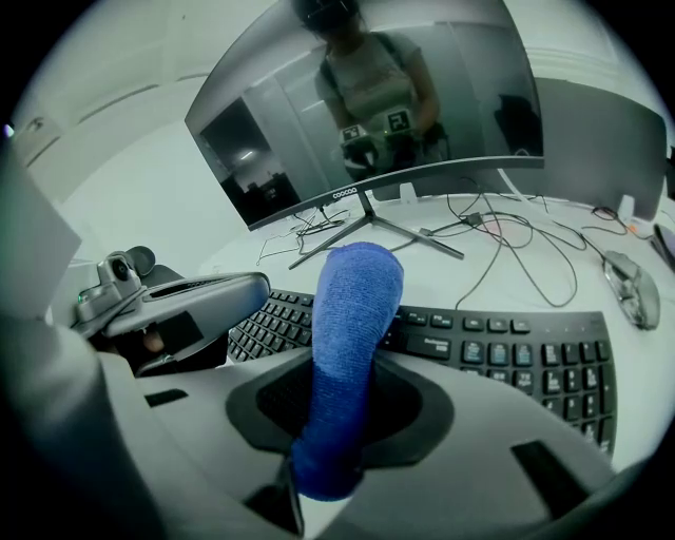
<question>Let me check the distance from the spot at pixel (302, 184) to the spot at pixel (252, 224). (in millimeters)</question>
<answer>Measured point to point, the spot at pixel (302, 184) and the spot at pixel (252, 224) are 207mm apart.</answer>
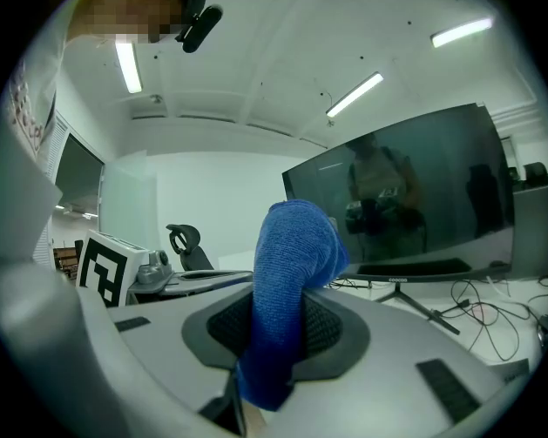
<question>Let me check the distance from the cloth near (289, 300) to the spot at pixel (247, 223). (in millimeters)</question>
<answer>Measured point to point, the cloth near (289, 300) and the spot at pixel (247, 223) are 2138mm apart.</answer>
